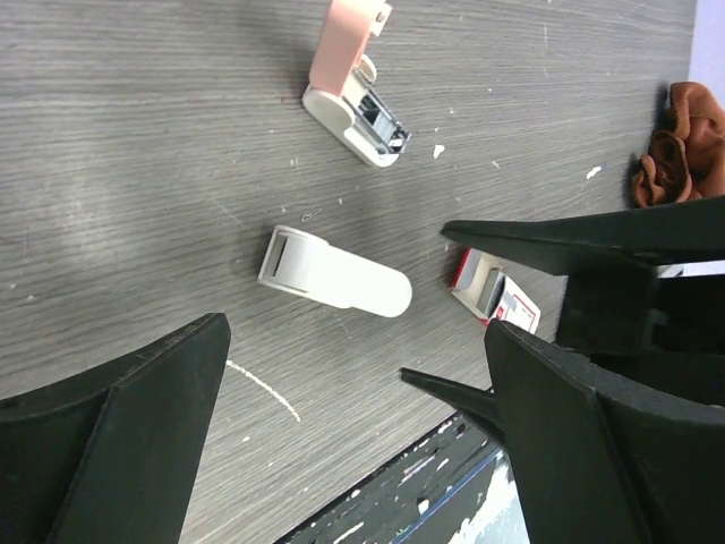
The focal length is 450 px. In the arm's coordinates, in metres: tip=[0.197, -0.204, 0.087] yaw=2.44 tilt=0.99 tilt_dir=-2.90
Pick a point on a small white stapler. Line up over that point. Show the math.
Small white stapler: pixel (306, 266)
Spot straight below the gripper: (248, 292)
Gap right in the picture: about 0.012 m
Gap up in the picture: about 0.014 m
Picture right, in the arm's axes = (cos(yaw), sin(yaw)) = (cos(2.44), sin(2.44)) = (-0.764, 0.645)
Picture up, in the arm's axes = (-sin(yaw), cos(yaw)) = (-0.645, -0.764)
Move = gap right * picture right + gap up * picture up = 0.012 * (-0.764, 0.645) + 0.014 * (-0.645, -0.764) = (-0.018, -0.003) m
New position = tip + move = (0.197, -0.204) + (-0.018, -0.003) = (0.179, -0.207) m
Distance to move = sqrt((-0.018)^2 + (-0.003)^2) = 0.018 m
Lined up to begin with (within 0.02 m)? 0.018 < 0.02, so yes
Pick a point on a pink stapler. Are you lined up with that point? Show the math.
Pink stapler: pixel (341, 99)
Spot straight below the gripper: (248, 292)
Gap right in the picture: about 0.032 m
Gap up in the picture: about 0.086 m
Picture right, in the arm's axes = (cos(yaw), sin(yaw)) = (cos(2.44), sin(2.44)) = (-0.764, 0.645)
Picture up, in the arm's axes = (-sin(yaw), cos(yaw)) = (-0.645, -0.764)
Move = gap right * picture right + gap up * picture up = 0.032 * (-0.764, 0.645) + 0.086 * (-0.645, -0.764) = (-0.080, -0.045) m
New position = tip + move = (0.197, -0.204) + (-0.080, -0.045) = (0.117, -0.249) m
Distance to move = sqrt((-0.080)^2 + (-0.045)^2) = 0.092 m
Lined up (within 0.02 m)? 0.092 >= 0.02, so no
